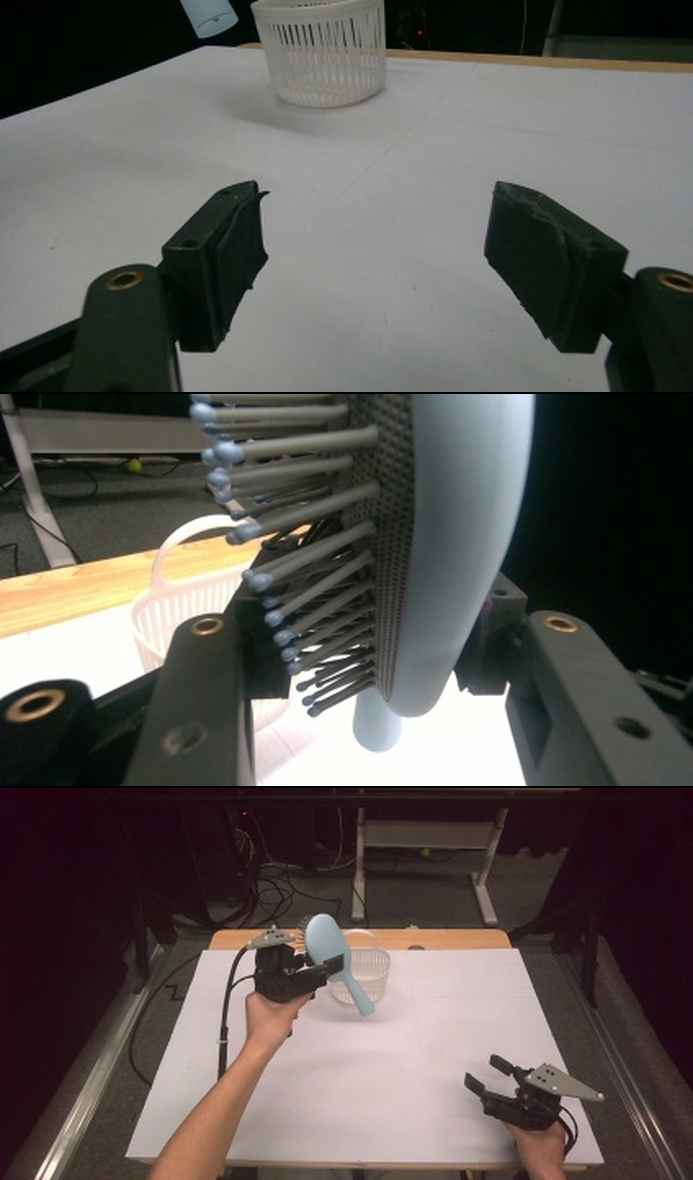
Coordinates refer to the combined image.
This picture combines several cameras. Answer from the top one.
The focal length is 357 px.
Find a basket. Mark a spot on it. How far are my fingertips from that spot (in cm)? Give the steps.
Where the fingertips would meet: at (373, 216), depth ≈ 11.2 cm
Basket: at (323, 50), depth ≈ 31.1 cm
Forward = object depth - fingertip depth = 31.1 - 11.2 = 19.9 cm
Right of the fingertips ≈ -2.9 cm
Down from the fingertips ≈ -13.5 cm
Straight-line distance = √(forward² + right² + down²) = √(19.9² + (-2.9)² + (-13.5)²) = 24.2 cm
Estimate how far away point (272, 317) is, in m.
0.167
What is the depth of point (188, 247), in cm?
6.9
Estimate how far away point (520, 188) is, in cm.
9.4
